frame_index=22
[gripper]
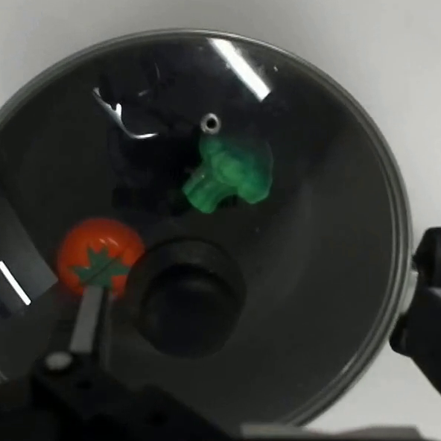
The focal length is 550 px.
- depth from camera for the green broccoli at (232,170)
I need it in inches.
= 13.3
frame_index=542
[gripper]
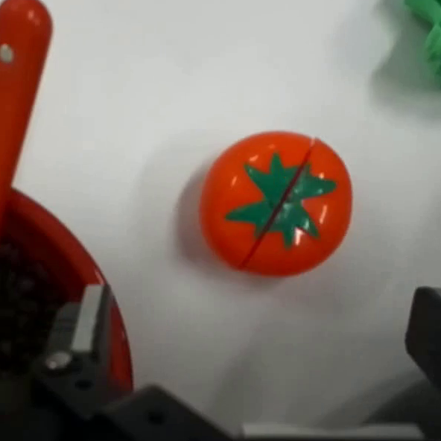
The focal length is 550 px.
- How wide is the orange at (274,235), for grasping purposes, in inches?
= 2.2
